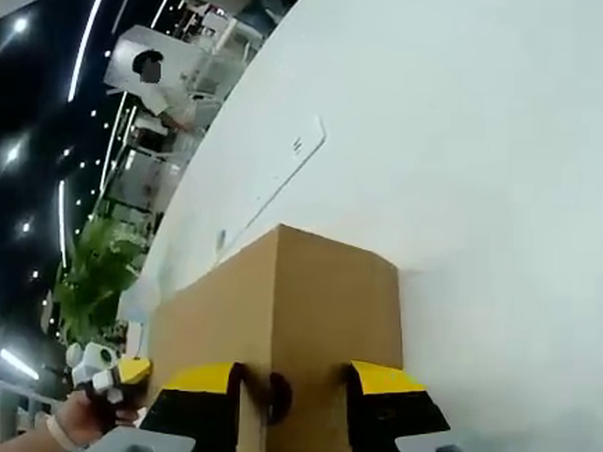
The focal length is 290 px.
The strip @ x=269, y=187 closer than the spot at pixel x=312, y=444?
no
distance camera the spot at pixel x=108, y=322
(Unit: meters)
0.64
Check whether the spot at pixel x=430, y=139 lies at a greater depth than the spot at pixel x=112, y=13.
no
The spot at pixel x=323, y=49 to the strip @ x=269, y=187, how far? (Unit: meters)
0.23
